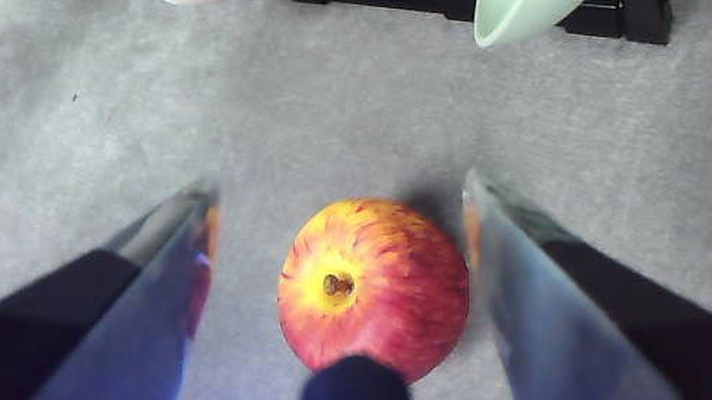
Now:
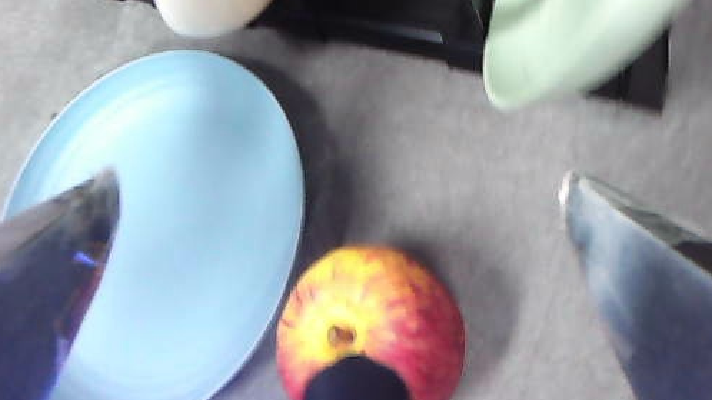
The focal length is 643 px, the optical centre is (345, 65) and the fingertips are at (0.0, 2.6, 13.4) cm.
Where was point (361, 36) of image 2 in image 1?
out of view
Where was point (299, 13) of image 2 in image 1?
out of view
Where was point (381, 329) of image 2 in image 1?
[373, 275]
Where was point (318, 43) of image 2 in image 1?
[318, 6]
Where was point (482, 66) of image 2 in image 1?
[474, 12]
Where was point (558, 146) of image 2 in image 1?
[559, 88]
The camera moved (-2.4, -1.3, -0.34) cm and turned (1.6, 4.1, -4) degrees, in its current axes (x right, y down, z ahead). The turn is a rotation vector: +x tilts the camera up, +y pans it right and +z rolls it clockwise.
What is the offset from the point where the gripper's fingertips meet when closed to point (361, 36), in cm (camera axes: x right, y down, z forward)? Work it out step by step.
Same point in image 1: out of view, so can't triangulate
Depth ≈ 35.2 cm
Right of the camera = (x − centre x) × depth ÷ focal length = (361 − 345) × 35.2 ÷ 643 = 0.9 cm
Down from the camera = (y − centre y) × depth ÷ focal length = (36 − 65) × 35.2 ÷ 643 = -1.6 cm
From the fingertips = (right, down, depth) − fingertips = (0.9, -1.6, 35.2) − (0.0, 2.6, 13.4) = (0.9, -4.2, 21.8) cm
Is that point where the fingertips would close? no
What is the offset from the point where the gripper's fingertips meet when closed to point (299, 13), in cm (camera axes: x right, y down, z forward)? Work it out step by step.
Same point in image 1: out of view, so can't triangulate
Depth ≈ 35.3 cm
Right of the camera = (x − centre x) × depth ÷ focal length = (299 − 345) × 35.3 ÷ 643 = -2.5 cm
Down from the camera = (y − centre y) × depth ÷ focal length = (13 − 65) × 35.3 ÷ 643 = -2.9 cm
From the fingertips = (right, down, depth) − fingertips = (-2.5, -2.9, 35.3) − (0.0, 2.6, 13.4) = (-2.5, -5.5, 21.9) cm
Is that point where the fingertips would close? no
